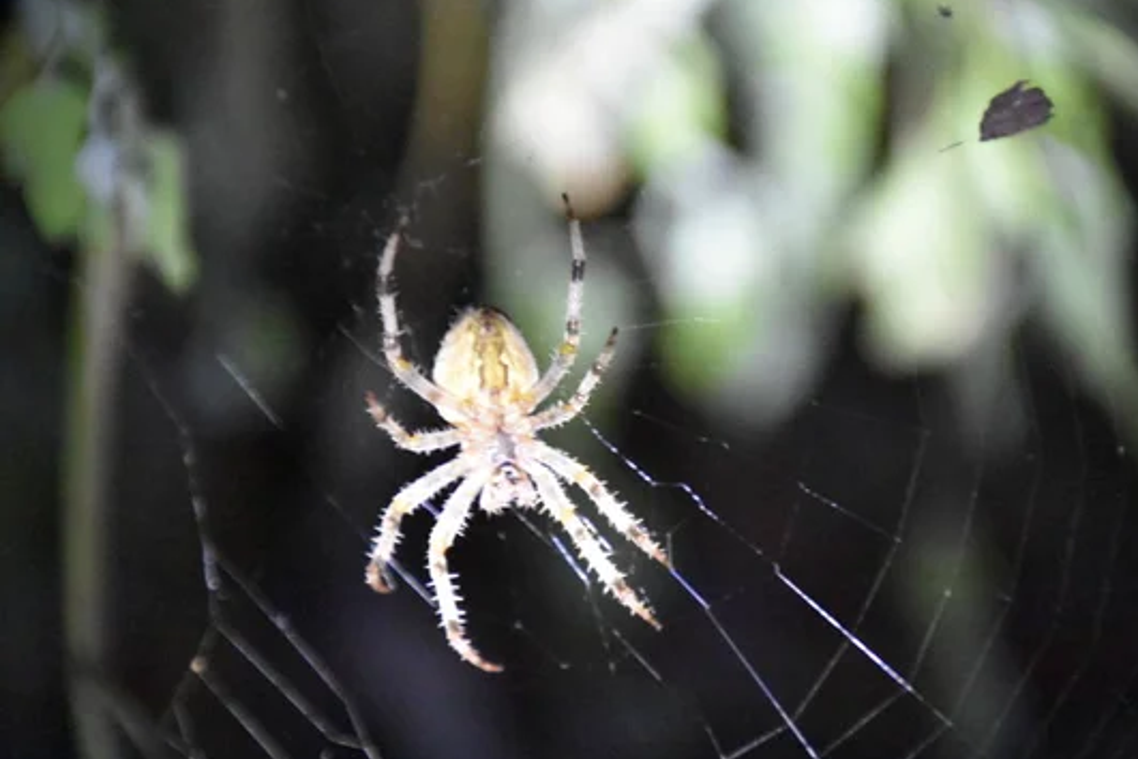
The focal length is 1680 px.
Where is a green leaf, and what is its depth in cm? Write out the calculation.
Location: (168, 213)
Opposite edges: (161, 131), (176, 290)
Size in the image = √((176 − 161)² + (290 − 131)²) = 160 px
Actual size ≈ 2.2 cm
Distance from the camera = focal length × actual size ÷ size in the image = 1680 × 2.2 ÷ 160 = 23.1 cm
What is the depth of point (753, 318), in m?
0.23
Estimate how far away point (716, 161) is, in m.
0.22
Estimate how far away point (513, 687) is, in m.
0.28
